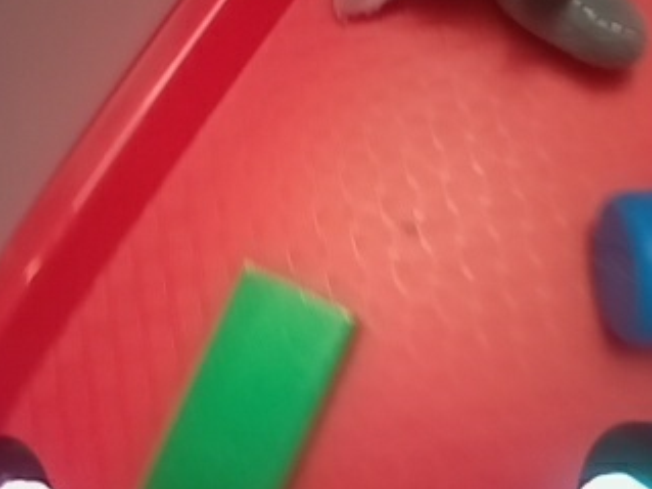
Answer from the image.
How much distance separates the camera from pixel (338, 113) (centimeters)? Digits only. 18.8
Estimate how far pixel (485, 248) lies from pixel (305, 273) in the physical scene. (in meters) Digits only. 0.048
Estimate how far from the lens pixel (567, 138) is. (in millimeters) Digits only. 178
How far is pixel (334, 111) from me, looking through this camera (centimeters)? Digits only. 18.9
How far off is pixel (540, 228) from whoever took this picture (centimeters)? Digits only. 17.6
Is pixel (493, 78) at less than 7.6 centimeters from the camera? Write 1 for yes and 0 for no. 0
